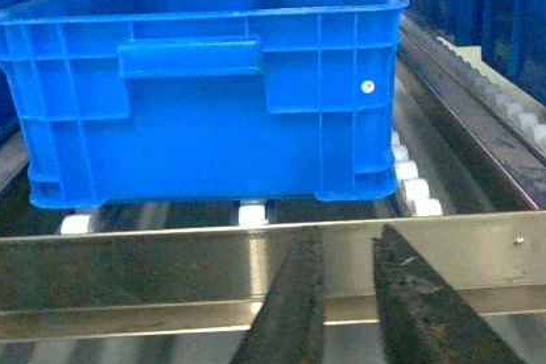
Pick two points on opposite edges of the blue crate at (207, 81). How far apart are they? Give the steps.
Physical span ≈ 29.6 cm
Edges: (11, 87), (394, 76)
Span in pixels = √((394 − 11)² + (87 − 76)²) = 383 px
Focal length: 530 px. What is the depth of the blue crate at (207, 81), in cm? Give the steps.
Depth = focal length × physical span / span in pixels = 530 × 29.6 / 383 = 41.0 cm
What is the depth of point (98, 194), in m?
0.444
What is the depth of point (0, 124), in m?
0.594
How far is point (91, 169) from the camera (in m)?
0.433
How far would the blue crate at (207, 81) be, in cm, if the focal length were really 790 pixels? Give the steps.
Depth = focal length × physical span / span in pixels = 790 × 29.6 / 383 = 61.1 cm
